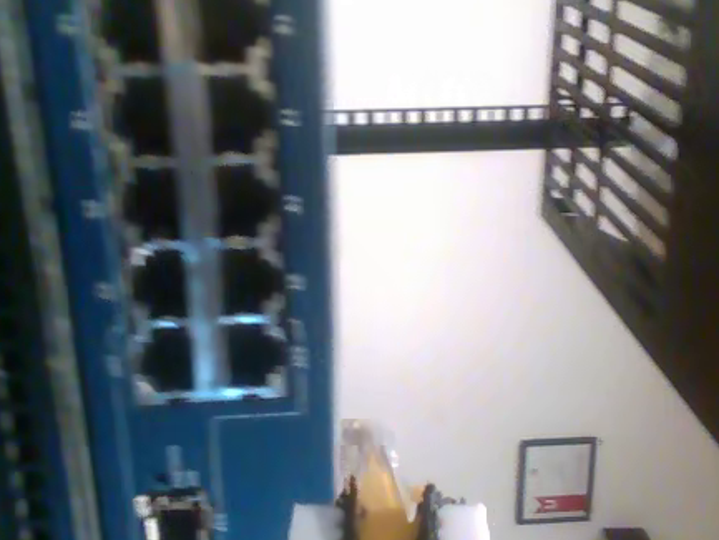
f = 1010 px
how far between the empty port at (258, 353) and the blue switch at (256, 163)
In mm, please. Answer in a sentence.
I get 34 millimetres.
how far between the point at (513, 188) and the point at (573, 530)
In mm, please. Answer in a sentence.
I get 2065 millimetres.
how far between the point at (98, 301) and the point at (691, 103)
In mm, please. Answer in a sentence.
I get 287 millimetres.
how far between the point at (487, 92) and the point at (651, 407)
In mm, please. Answer in a sentence.
I get 2222 millimetres.
Of the two, the point at (447, 113) and the blue switch at (256, 163), which is closest to the camera? Answer in a sentence.
It looks like the blue switch at (256, 163) is nearer.
